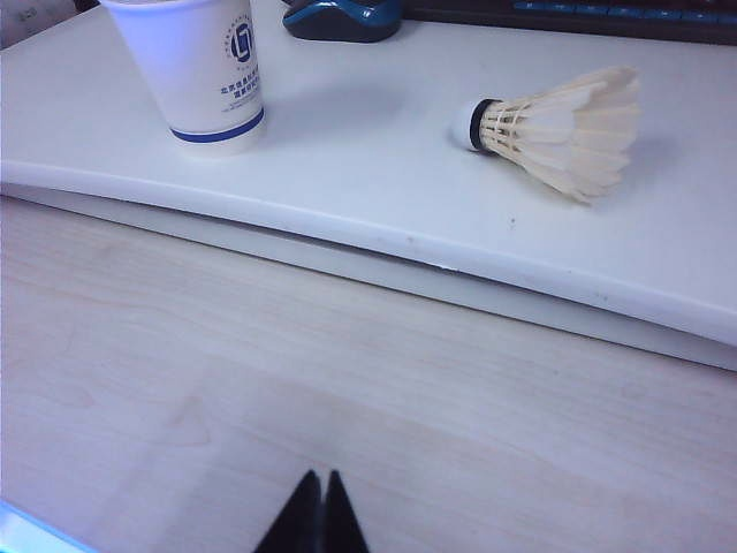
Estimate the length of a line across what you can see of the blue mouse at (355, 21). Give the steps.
True size ≈ 9.4 cm
Endpoints: (283, 21), (400, 21)
Size in pixels = 400 − 283 = 117 px
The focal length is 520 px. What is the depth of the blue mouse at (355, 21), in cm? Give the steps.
Depth = focal length × true size / size in pixels = 520 × 9.4 / 117 = 41.8 cm
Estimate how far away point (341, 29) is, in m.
0.406
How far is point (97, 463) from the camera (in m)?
0.240
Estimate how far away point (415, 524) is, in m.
0.212
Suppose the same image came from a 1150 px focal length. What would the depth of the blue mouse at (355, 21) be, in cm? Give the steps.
Depth = focal length × true size / size in pixels = 1150 × 9.4 / 117 = 92.4 cm
